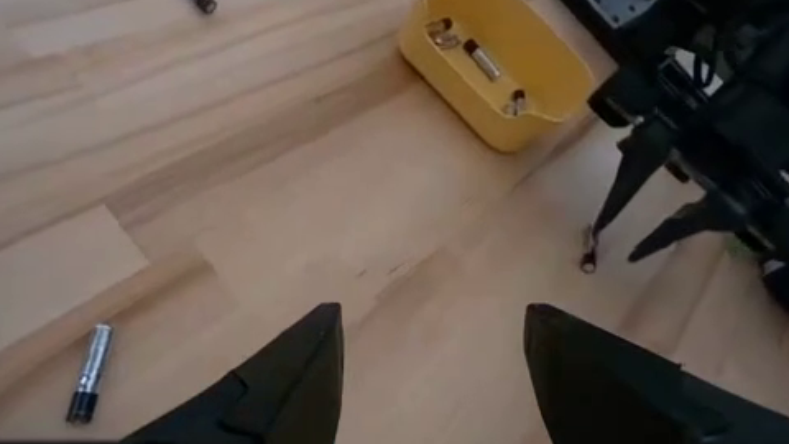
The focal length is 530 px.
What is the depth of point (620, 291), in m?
0.427
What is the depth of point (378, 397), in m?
0.300
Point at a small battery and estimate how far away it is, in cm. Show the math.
Position in the image: (83, 400)
Opposite edges: (77, 423), (105, 325)
Size in the image = sqrt((105 - 77)^2 + (423 - 325)^2) = 102 px
True size ≈ 4.3 cm
Depth = focal length * true size / size in the image = 530 * 4.3 / 102 = 22.3 cm
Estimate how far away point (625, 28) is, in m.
0.585
